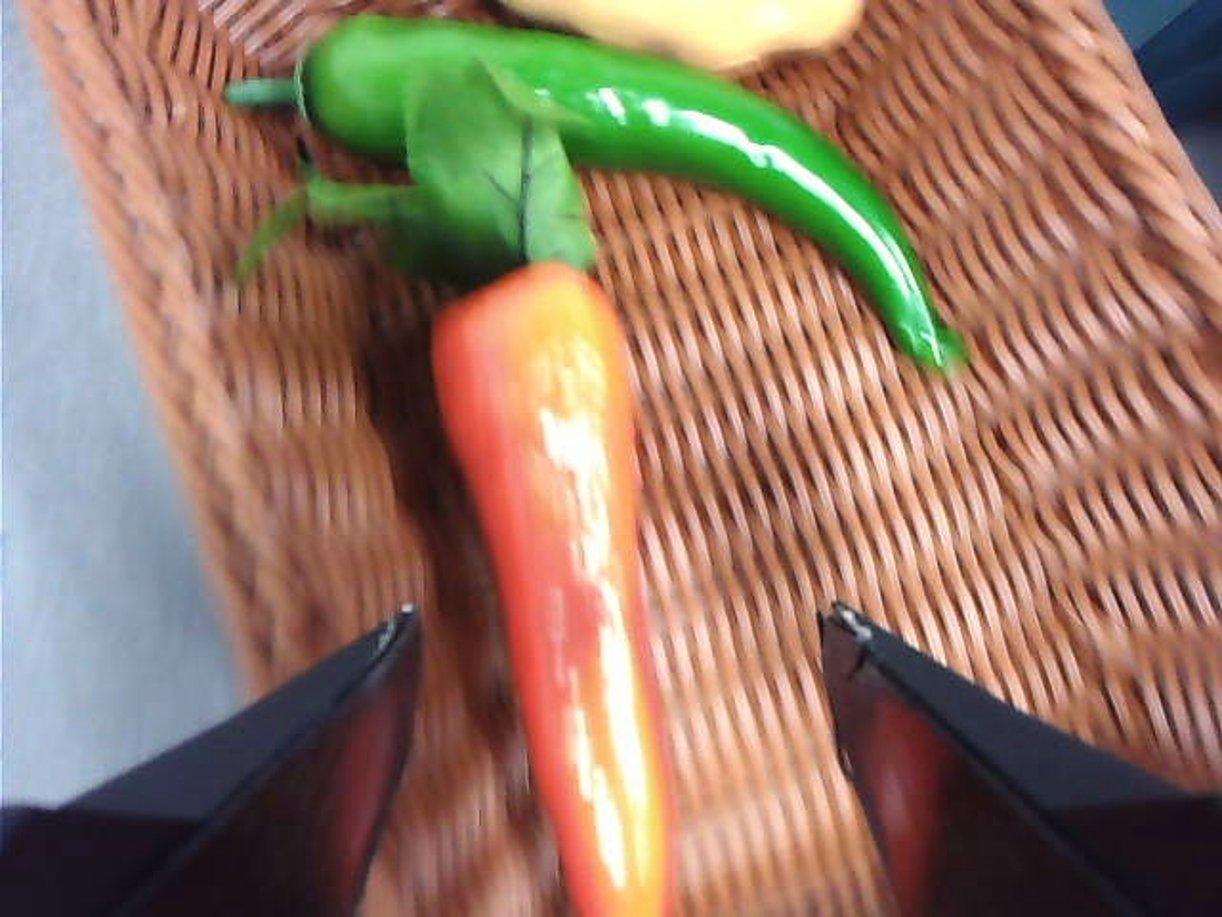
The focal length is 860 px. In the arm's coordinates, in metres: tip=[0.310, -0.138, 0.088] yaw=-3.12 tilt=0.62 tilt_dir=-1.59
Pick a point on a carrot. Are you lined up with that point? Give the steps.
Carrot: pixel (554, 554)
Spot straight below the gripper: (619, 648)
Gap right in the image ≈ -0.013 m
Gap up in the image ≈ 0.017 m
Image right, in the arm's axes = (cos(yaw), sin(yaw)) = (cos(-3.12), sin(-3.12)) = (-1.000, -0.022)
Image up, in the arm's axes = (-sin(yaw), cos(yaw)) = (0.022, -1.000)
Move = gap right * image right + gap up * image up = -0.013 * (-1.000, -0.022) + 0.017 * (0.022, -1.000) = (0.013, -0.017) m
Goal = tip + move = (0.310, -0.138) + (0.013, -0.017) = (0.323, -0.155) m
Distance to move = sqrt(0.013^2 + (-0.017)^2) = 0.021 m
Lined up (within 0.02 m)? 0.021 >= 0.02, so no
